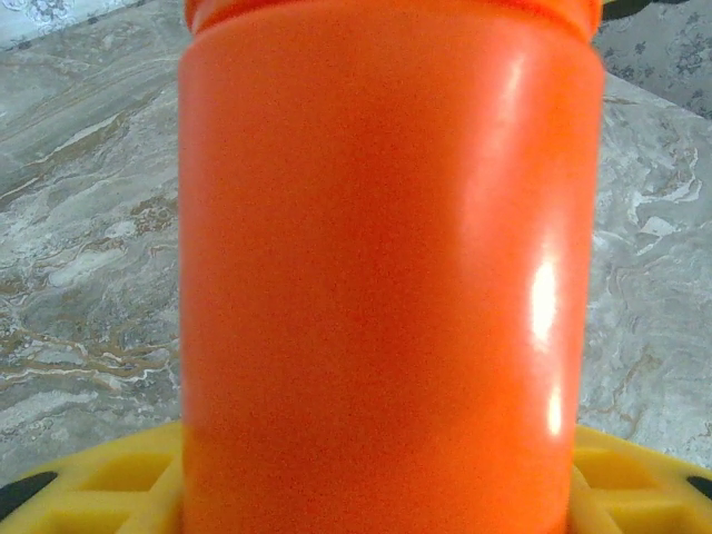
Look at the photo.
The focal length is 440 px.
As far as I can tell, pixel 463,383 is 5 centimetres from the camera.
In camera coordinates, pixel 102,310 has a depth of 23 centimetres.
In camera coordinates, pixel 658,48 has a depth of 52 centimetres.
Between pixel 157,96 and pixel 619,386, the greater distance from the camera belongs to pixel 157,96.
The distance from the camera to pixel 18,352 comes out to 21 centimetres.
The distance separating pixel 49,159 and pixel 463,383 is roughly 33 centimetres.
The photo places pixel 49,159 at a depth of 28 centimetres.
